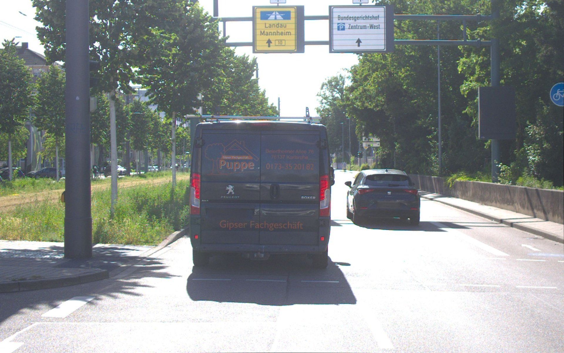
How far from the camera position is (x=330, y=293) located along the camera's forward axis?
40.2ft

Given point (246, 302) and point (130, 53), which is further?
point (130, 53)

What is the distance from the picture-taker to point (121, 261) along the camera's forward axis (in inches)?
618

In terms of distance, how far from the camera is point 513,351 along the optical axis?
8.54 m

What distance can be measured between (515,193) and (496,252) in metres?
13.4

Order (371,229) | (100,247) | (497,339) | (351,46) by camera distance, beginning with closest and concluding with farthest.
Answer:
(497,339) → (100,247) → (371,229) → (351,46)

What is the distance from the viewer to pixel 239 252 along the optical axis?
45.2 ft

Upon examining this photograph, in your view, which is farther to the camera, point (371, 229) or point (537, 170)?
point (537, 170)

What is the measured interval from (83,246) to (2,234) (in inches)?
164

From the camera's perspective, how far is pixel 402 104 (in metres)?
68.9

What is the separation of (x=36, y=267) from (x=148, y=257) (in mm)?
2558

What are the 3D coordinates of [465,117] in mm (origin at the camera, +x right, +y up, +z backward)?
(9933, 2965, -53865)

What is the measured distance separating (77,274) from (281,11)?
25.0 meters

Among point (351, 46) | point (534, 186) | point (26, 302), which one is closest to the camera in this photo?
point (26, 302)

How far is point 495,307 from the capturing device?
1136cm

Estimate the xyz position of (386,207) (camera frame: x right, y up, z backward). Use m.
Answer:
(2.67, -0.87, -25.35)

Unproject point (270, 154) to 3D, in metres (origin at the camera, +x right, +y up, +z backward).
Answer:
(-0.14, 0.25, -13.84)

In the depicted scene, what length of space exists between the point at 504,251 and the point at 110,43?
349 inches

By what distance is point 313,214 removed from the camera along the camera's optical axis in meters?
13.8

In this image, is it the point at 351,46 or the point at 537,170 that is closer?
the point at 537,170

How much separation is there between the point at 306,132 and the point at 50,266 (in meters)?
4.26

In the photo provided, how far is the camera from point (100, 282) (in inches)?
509

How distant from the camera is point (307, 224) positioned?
45.4 ft
